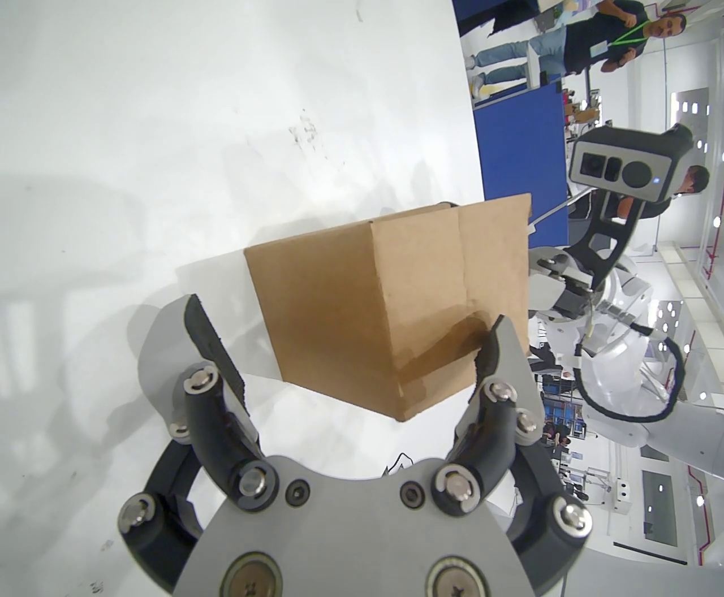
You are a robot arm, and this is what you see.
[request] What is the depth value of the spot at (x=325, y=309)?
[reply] Somewhere near 4.3 in.
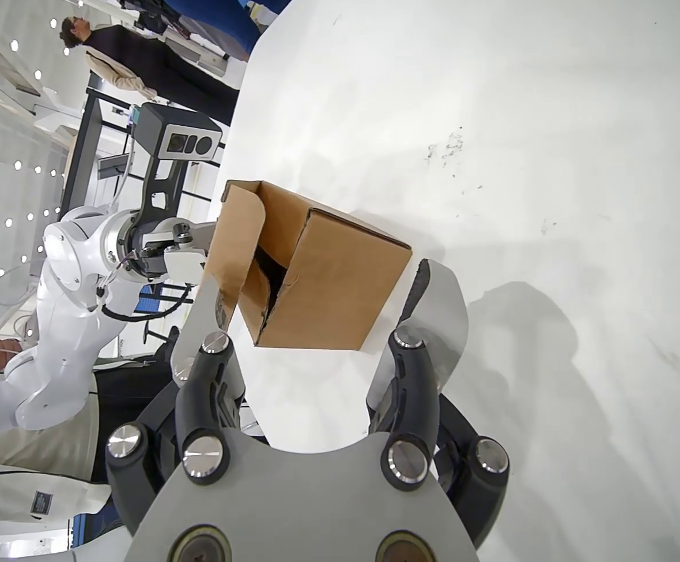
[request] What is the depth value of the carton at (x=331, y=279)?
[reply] Somewhere near 6.0 in.
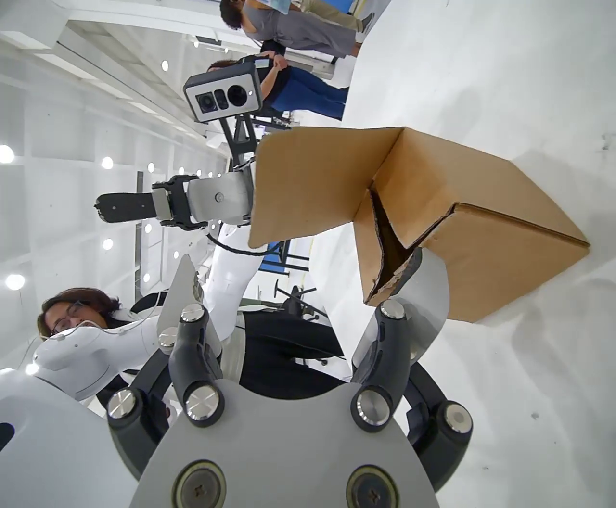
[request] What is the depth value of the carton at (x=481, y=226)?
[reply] Somewhere near 3.6 in.
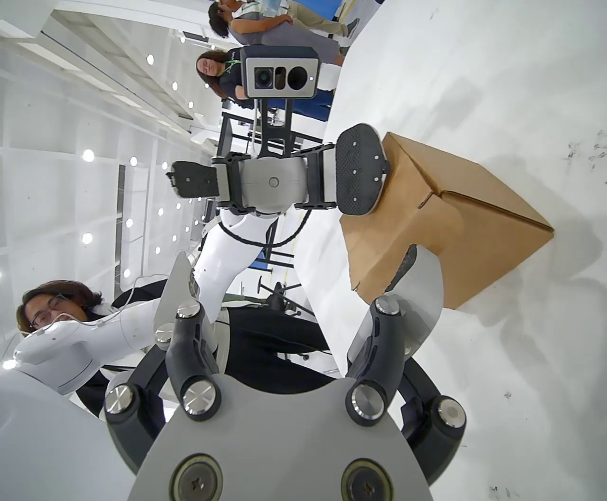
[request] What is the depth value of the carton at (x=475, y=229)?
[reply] Somewhere near 4.4 in.
